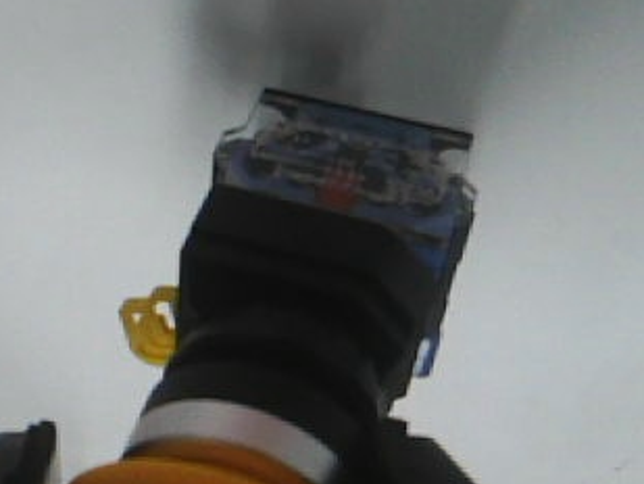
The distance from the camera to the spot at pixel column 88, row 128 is 18.3 centimeters.
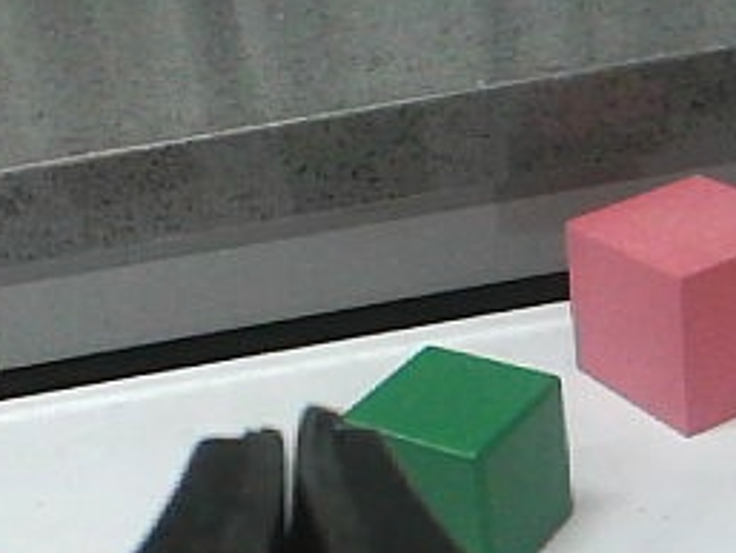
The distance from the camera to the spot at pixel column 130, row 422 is 53.4 centimeters.
